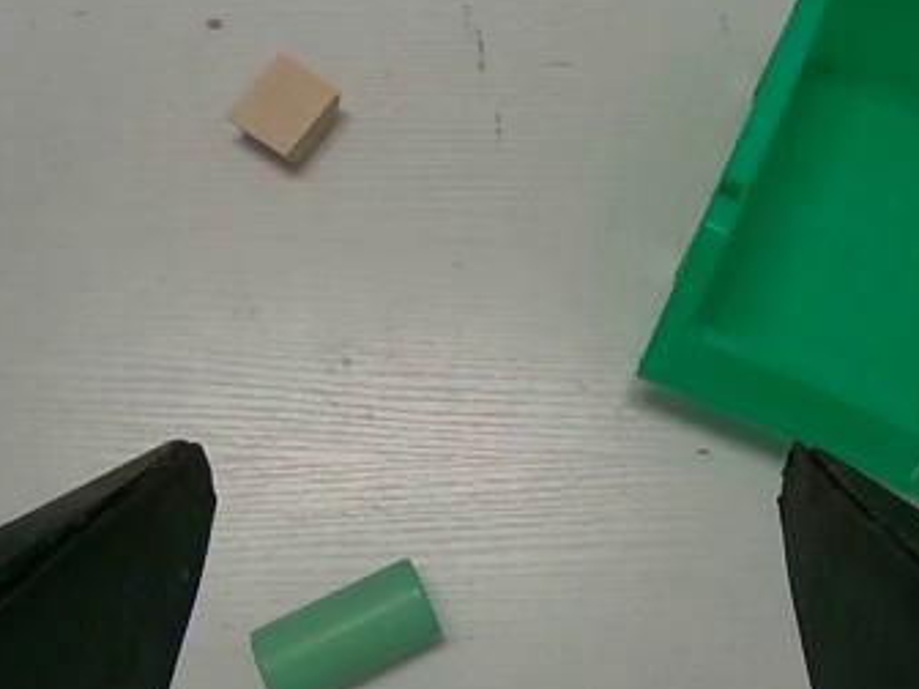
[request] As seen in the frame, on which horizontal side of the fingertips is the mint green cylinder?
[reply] left
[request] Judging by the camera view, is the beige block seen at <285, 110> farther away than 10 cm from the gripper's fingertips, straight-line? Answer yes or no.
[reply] yes
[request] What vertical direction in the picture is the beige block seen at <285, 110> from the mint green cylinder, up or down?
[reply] up
